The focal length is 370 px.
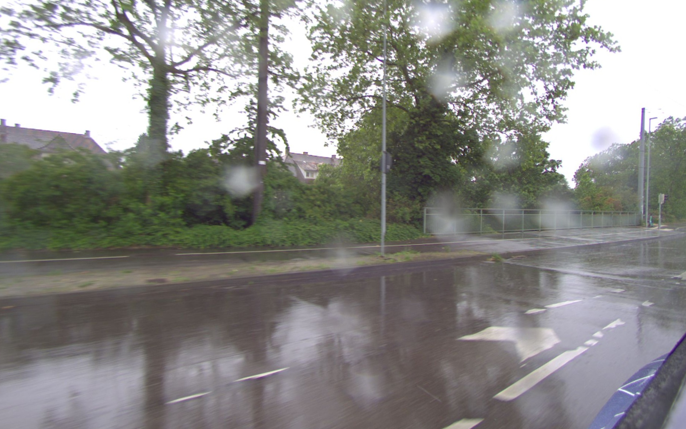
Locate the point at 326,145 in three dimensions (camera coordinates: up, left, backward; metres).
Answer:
(3.69, 0.91, -20.29)

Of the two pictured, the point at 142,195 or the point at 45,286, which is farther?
the point at 142,195

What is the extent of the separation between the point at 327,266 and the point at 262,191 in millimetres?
5757

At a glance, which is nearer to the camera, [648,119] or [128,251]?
[128,251]

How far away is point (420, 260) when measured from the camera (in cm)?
1021

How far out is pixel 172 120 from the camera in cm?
1379

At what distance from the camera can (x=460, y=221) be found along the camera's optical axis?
1991cm

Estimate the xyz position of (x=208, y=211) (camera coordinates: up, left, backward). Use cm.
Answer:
(11, 497, -1352)

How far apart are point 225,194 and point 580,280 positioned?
10581 millimetres

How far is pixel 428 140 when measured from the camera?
1699 cm

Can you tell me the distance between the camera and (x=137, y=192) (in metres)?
11.6

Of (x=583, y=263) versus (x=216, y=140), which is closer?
(x=583, y=263)

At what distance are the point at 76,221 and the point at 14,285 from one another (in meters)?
4.88

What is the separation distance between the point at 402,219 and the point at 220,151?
9144 mm

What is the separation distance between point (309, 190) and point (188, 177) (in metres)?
4.96

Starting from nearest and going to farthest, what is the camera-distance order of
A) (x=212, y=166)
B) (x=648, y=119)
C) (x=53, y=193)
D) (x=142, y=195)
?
(x=53, y=193) → (x=142, y=195) → (x=212, y=166) → (x=648, y=119)

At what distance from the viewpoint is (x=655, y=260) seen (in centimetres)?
1160

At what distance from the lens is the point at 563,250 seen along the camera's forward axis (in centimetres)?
1453

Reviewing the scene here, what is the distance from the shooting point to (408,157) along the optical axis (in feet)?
57.3

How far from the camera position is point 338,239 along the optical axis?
1384cm

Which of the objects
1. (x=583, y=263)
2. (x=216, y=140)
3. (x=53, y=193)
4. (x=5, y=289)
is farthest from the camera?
(x=216, y=140)

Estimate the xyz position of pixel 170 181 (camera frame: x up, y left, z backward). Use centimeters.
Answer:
(105, 571, -1208)

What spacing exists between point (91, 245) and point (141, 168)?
9.93 ft
